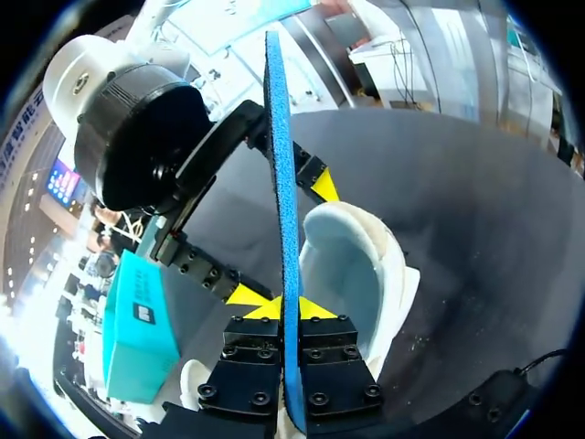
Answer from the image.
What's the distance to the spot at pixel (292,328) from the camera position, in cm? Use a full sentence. The spot at pixel (292,328) has a depth from the camera of 7.9 centimetres.
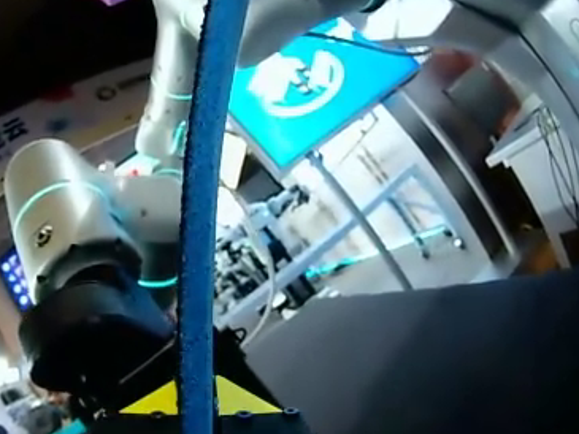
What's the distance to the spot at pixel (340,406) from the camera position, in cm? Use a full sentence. The spot at pixel (340,406) has a depth from the camera of 33.7 centimetres.
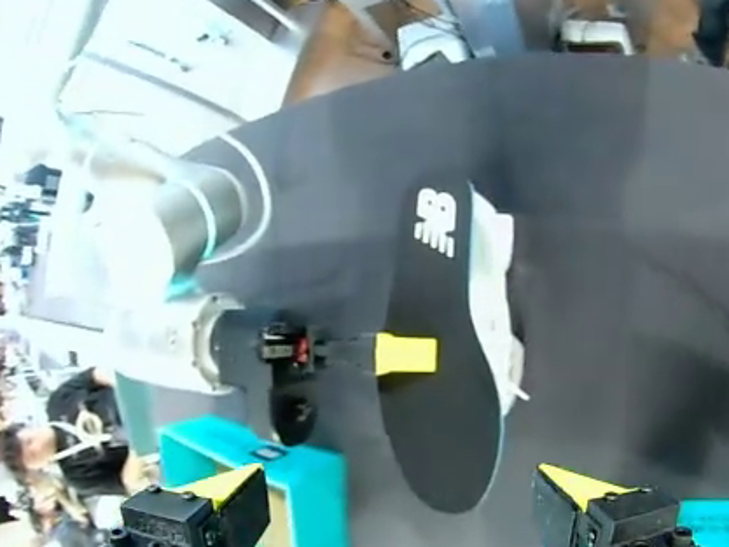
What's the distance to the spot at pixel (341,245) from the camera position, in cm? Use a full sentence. The spot at pixel (341,245) has a depth from the camera of 58.6 centimetres.
